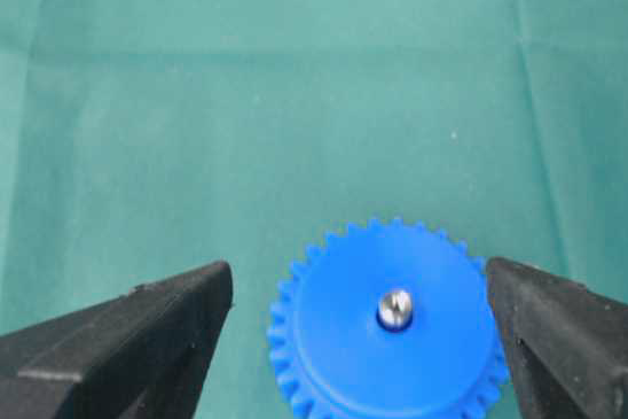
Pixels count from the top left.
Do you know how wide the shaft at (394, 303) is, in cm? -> Maybe 1.2 cm.
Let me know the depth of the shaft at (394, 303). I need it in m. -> Estimated at 0.265 m.
